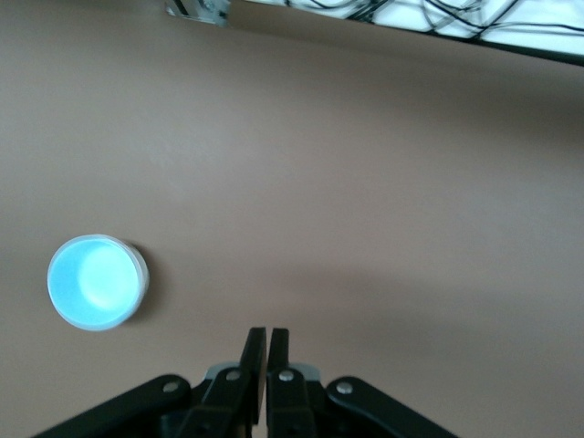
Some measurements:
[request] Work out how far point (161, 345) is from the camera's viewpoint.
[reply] ~52.5 centimeters.
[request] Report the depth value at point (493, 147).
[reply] ~51.2 centimeters.
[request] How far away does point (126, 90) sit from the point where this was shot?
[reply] ~50.6 centimeters.
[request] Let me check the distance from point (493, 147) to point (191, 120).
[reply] ~44.1 centimeters.
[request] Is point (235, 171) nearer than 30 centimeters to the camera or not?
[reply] No.
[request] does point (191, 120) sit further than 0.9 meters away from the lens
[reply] No.
